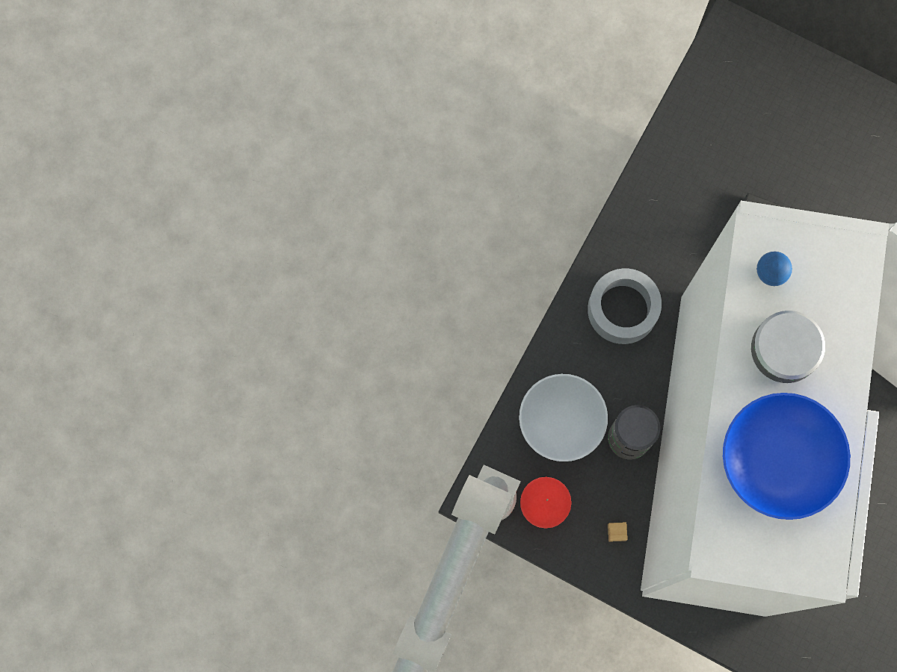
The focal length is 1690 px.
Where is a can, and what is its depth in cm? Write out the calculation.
Pixel: (788, 346)
Edge pixels: (762, 372), (813, 321)
Size in the image = sqrt((813 - 762)^2 + (372 - 321)^2) = 72 px
Actual size: about 8.9 cm
Distance = focal length * actual size / size in the image = 1690 * 8.9 / 72 = 208.9 cm
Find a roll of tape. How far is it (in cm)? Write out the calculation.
Pixel: (635, 283)
Edge pixels: (607, 340), (641, 272)
Size in the image = sqrt((641 - 607)^2 + (340 - 272)^2) = 76 px
Actual size: about 11.6 cm
Distance = focal length * actual size / size in the image = 1690 * 11.6 / 76 = 257.9 cm
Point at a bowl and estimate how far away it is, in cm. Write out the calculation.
Pixel: (563, 417)
Edge pixels: (519, 417), (607, 417)
Size in the image = 607 - 519 = 88 px
Actual size: about 13.2 cm
Distance = focal length * actual size / size in the image = 1690 * 13.2 / 88 = 253.5 cm
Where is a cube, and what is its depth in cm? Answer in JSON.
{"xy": [617, 532], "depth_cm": 251.7}
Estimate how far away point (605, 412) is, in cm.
252.8
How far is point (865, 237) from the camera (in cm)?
209.6
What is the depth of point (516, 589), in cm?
339.4
